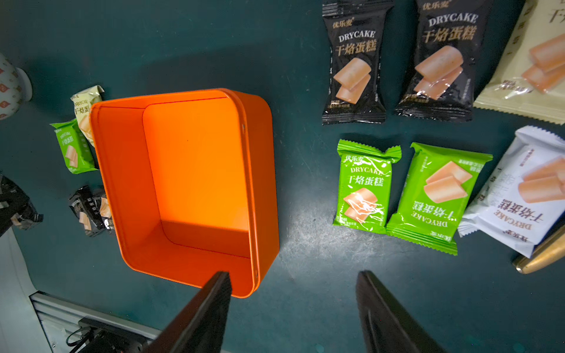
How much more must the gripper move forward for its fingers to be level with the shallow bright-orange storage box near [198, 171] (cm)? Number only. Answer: 16.1
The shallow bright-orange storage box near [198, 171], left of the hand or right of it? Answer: left
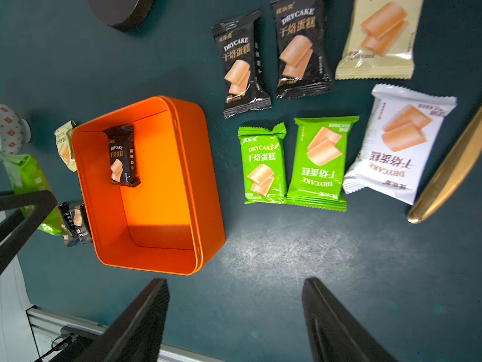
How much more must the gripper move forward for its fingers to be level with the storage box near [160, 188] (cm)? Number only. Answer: 20.1
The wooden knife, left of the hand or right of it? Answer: right
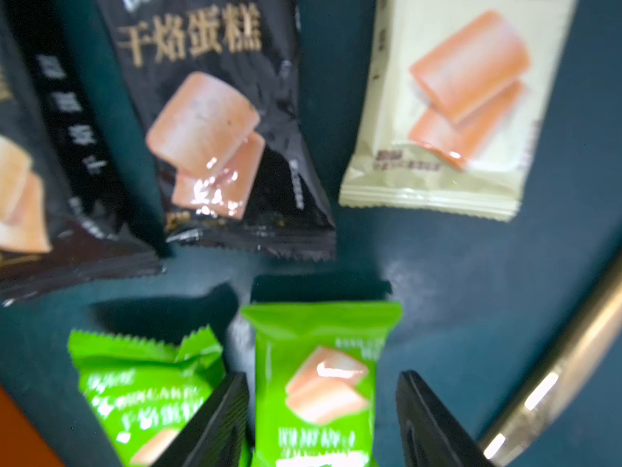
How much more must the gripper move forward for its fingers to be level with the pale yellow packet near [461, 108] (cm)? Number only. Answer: 1.4
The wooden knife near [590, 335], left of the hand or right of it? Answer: right
